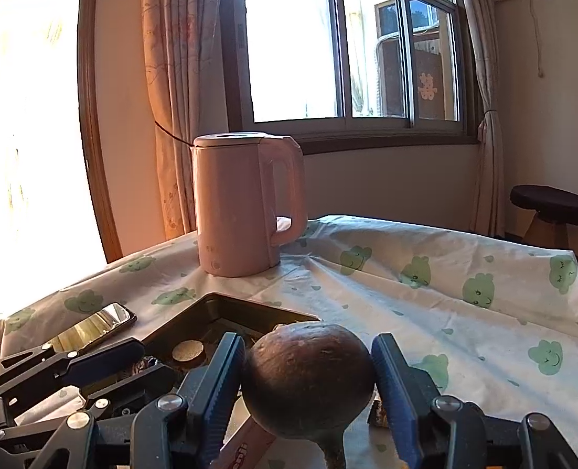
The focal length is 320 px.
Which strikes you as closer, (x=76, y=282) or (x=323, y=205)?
(x=76, y=282)

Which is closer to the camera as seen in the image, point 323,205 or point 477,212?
point 323,205

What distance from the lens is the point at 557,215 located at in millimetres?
1397

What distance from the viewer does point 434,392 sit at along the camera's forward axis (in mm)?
73

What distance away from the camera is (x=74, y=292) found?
16.54 inches

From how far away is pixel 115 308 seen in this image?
0.409 metres

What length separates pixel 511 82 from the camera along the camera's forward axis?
183.0 cm

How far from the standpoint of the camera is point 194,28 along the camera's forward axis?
88.3cm

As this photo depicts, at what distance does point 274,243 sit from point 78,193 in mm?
890

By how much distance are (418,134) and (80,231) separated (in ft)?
5.755

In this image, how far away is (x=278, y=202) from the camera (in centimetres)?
52.6

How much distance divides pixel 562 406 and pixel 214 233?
19.65 inches

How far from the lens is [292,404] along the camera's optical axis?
3.51 inches

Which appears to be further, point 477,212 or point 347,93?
point 477,212

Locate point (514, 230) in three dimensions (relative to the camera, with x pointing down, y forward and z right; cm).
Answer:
(-5.8, 204.8, 173.0)

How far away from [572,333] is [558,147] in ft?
7.390

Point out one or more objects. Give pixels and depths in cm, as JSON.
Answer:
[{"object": "tin", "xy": [245, 451], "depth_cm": 18.2}, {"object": "stem", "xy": [333, 457], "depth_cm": 9.8}]

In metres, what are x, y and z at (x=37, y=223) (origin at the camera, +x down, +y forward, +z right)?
(-0.059, 0.912, -0.919)
